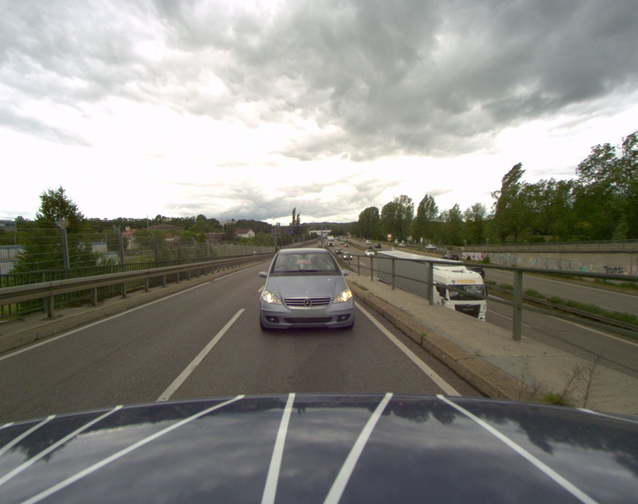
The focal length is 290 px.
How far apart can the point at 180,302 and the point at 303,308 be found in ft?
19.6

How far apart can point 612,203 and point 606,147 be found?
11.0m

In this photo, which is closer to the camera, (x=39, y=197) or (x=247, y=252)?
(x=39, y=197)

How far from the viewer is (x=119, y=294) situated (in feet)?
29.6

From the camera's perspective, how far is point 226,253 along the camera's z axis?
2390 centimetres

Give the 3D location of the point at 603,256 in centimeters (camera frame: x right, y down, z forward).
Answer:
(3163, 48, 3582)

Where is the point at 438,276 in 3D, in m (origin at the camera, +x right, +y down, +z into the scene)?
(7.93, 1.64, 20.46)

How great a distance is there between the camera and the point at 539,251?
44320 millimetres

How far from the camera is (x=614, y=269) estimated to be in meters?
34.6

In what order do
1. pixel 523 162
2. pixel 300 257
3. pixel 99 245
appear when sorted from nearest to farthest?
1. pixel 300 257
2. pixel 99 245
3. pixel 523 162

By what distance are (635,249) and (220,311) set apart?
42.6 metres

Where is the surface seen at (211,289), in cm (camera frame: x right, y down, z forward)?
(-472, 163, 1196)

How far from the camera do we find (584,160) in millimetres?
51244

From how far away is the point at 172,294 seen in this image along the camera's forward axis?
10285 mm

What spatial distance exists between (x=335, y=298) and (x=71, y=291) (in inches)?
243

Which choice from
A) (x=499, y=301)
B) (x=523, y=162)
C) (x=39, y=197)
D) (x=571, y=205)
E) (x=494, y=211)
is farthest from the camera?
(x=523, y=162)

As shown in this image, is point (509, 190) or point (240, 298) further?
point (509, 190)

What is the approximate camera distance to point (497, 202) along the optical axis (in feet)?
211

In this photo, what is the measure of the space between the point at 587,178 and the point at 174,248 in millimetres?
65766

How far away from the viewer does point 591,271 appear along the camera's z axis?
1459 inches

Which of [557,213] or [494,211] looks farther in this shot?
[494,211]

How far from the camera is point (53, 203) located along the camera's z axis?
9.67m

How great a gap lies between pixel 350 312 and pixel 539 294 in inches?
1080
